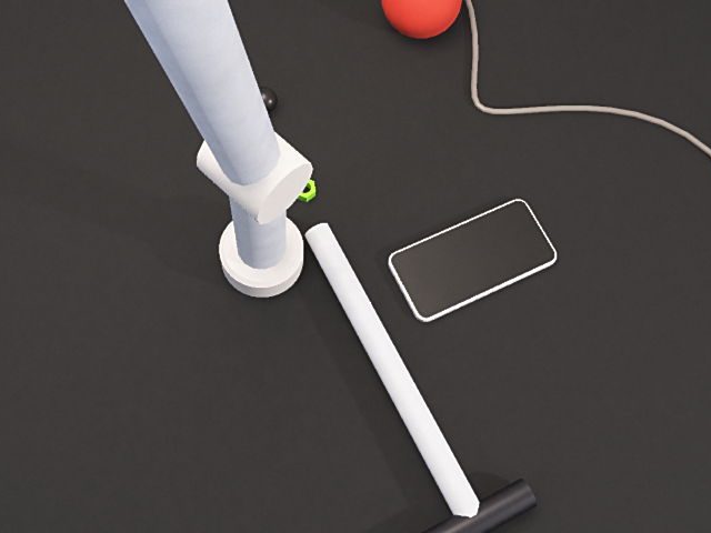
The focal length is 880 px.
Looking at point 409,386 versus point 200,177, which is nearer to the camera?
point 409,386

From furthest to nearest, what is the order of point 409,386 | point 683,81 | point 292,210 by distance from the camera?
point 683,81 → point 292,210 → point 409,386

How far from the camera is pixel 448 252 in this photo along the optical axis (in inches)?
33.23

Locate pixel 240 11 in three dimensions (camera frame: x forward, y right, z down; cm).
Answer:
(93.6, -12.3, -27.2)

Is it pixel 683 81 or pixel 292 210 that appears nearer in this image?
pixel 292 210

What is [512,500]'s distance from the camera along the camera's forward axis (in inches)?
29.40

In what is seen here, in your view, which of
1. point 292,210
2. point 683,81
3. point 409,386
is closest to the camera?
point 409,386

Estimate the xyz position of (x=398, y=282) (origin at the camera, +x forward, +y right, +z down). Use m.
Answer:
(0.833, 0.041, 0.015)

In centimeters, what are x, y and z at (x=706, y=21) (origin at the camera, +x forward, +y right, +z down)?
(97.4, 38.9, -27.2)

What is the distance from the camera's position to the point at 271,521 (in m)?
0.752

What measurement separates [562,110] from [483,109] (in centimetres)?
8.4

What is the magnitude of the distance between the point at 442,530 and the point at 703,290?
354mm

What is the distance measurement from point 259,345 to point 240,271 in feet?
0.234

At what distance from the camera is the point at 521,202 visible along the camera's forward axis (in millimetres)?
869

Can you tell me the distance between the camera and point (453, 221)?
0.865 m

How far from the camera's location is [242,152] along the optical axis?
56.8cm

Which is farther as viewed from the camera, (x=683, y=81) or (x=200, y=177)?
(x=683, y=81)

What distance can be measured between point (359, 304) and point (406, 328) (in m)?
0.054

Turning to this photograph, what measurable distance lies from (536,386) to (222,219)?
337 millimetres

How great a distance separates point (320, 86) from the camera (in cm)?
91.0

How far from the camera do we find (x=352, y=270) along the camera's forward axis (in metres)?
0.819

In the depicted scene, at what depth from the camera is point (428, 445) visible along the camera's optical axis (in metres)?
0.761

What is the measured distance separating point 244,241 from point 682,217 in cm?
44.8
